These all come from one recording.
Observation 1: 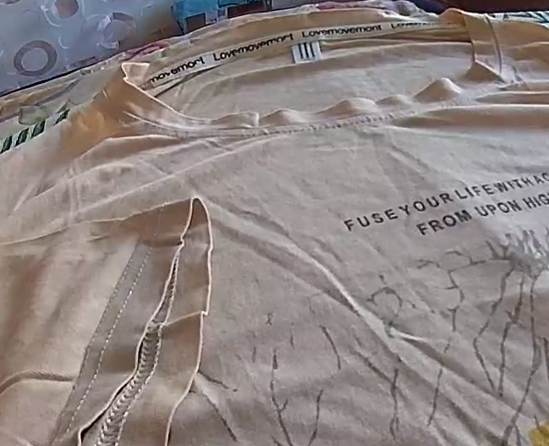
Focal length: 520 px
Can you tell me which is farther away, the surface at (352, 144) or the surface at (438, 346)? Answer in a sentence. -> Of the surface at (352, 144) and the surface at (438, 346), the more distant from the viewpoint is the surface at (352, 144).
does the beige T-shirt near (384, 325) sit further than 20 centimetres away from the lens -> No
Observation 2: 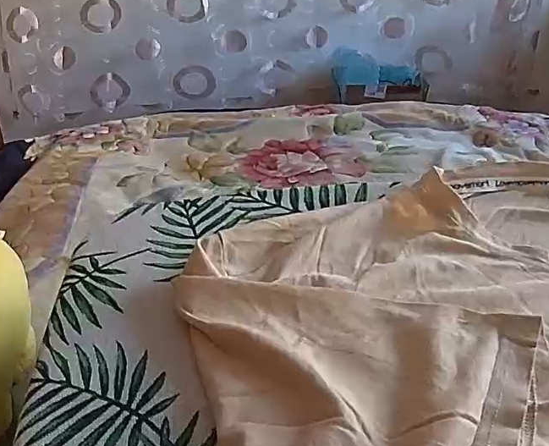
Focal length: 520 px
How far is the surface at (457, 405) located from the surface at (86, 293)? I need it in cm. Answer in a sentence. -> The straight-line distance between the surface at (457, 405) and the surface at (86, 293) is 20.9 centimetres.
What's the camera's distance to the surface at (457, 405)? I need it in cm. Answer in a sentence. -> The camera is separated from the surface at (457, 405) by 19.5 centimetres.
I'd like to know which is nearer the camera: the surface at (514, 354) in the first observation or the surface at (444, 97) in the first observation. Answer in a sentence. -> The nearer to the camera, of the surface at (514, 354) in the first observation and the surface at (444, 97) in the first observation, is the surface at (514, 354) in the first observation.
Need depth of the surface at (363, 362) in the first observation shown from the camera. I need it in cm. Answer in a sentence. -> Relative to the camera, the surface at (363, 362) in the first observation shown sits at a depth of 13.6 centimetres.
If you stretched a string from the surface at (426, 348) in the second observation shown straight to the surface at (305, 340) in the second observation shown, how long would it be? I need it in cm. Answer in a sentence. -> A straight line from the surface at (426, 348) in the second observation shown to the surface at (305, 340) in the second observation shown would be 5.6 centimetres long.
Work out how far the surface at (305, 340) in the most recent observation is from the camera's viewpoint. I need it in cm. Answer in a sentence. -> Along the camera's viewing axis, the surface at (305, 340) in the most recent observation is 23.7 centimetres out.
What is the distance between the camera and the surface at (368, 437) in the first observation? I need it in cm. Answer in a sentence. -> Relative to the camera, the surface at (368, 437) in the first observation sits at a depth of 11.8 centimetres.
